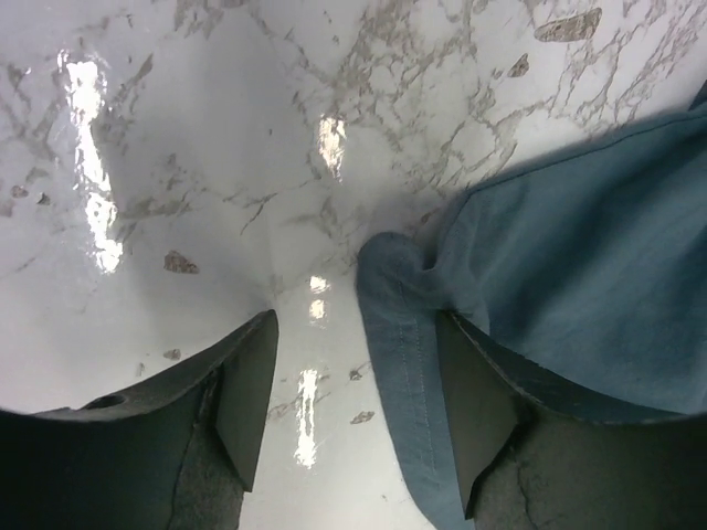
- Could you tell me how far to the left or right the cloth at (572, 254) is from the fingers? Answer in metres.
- right: 0.083 metres
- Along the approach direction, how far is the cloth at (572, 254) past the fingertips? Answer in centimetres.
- 2.8 centimetres
